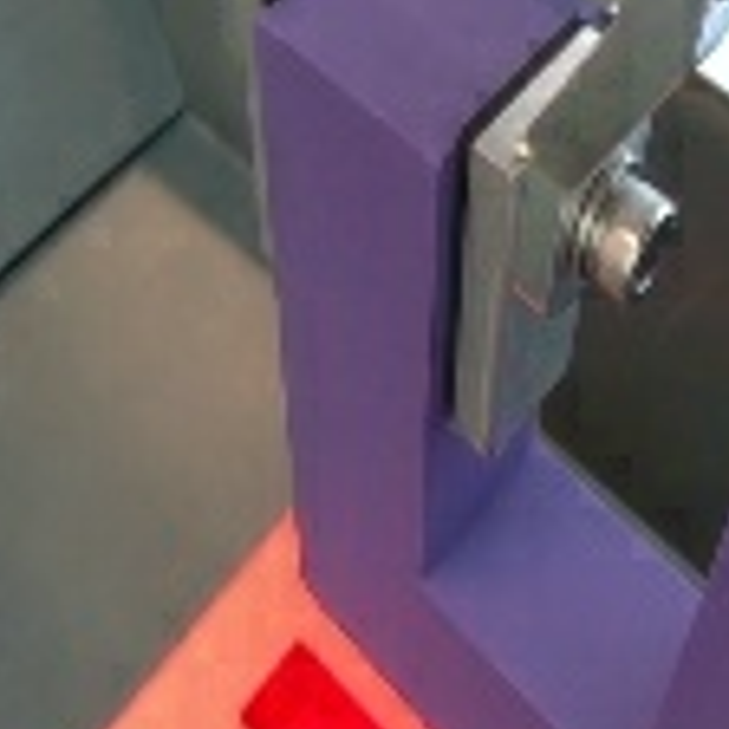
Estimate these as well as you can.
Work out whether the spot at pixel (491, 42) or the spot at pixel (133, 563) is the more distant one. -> The spot at pixel (133, 563).
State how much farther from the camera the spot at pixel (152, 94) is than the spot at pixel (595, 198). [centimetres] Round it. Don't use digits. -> Forty-eight centimetres.
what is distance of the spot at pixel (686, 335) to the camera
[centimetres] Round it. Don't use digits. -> Forty-three centimetres.
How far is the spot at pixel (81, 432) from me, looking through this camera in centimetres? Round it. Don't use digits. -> Fifty centimetres.
